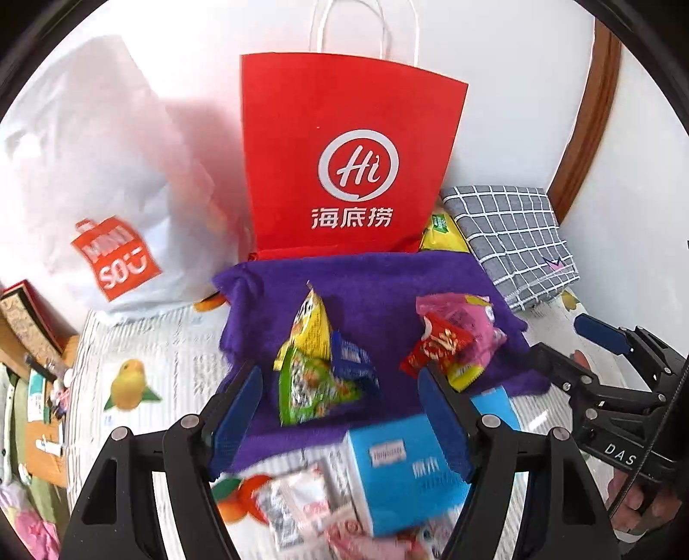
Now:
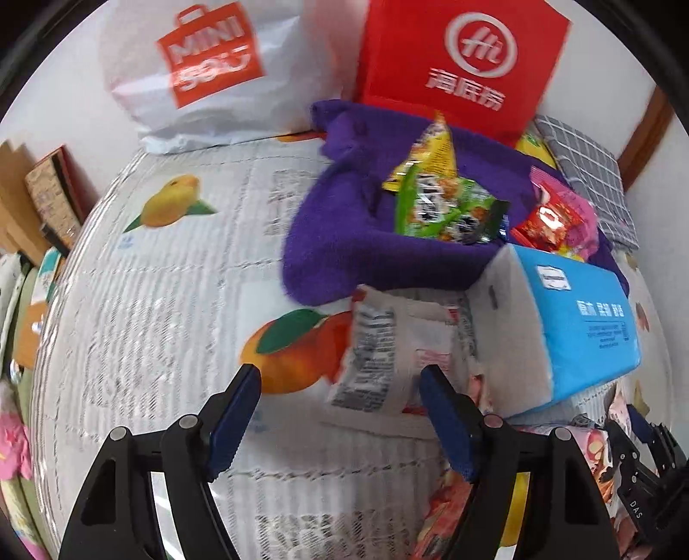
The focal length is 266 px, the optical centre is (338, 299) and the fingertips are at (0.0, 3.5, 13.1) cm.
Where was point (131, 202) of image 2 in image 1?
[100, 380]
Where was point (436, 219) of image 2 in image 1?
[307, 405]
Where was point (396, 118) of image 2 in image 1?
[289, 268]
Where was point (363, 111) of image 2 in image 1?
[256, 271]
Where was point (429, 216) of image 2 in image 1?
[302, 403]
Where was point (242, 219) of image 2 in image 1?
[180, 408]
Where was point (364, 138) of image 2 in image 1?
[261, 302]
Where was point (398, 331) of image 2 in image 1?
[288, 501]
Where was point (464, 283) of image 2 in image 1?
[337, 443]
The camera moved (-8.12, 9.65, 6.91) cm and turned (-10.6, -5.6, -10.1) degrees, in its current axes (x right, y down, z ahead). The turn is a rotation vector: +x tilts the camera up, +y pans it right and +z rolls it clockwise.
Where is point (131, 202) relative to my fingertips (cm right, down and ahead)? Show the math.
Same point in image 1: (100, 380)
Lens distortion: too large to triangulate
Depth ≈ 17.9 cm
Right of the camera ≈ -19.4 cm
Down from the camera ≈ -9.1 cm
From the fingertips = (right, down, depth) - fingertips = (-19.4, -9.1, 17.9) - (0.0, 3.5, 13.1) = (-19.4, -12.6, 4.8) cm
Would the fingertips close on that exact spot? no
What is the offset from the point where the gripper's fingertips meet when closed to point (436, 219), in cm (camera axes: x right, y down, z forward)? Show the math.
Same point in image 1: (307, 405)
Lens distortion: too large to triangulate
Depth ≈ 15.9 cm
Right of the camera ≈ 6.3 cm
Down from the camera ≈ -5.2 cm
From the fingertips = (right, down, depth) - fingertips = (6.3, -5.2, 15.9) - (0.0, 3.5, 13.1) = (6.3, -8.7, 2.8) cm
Would the fingertips close on that exact spot? no
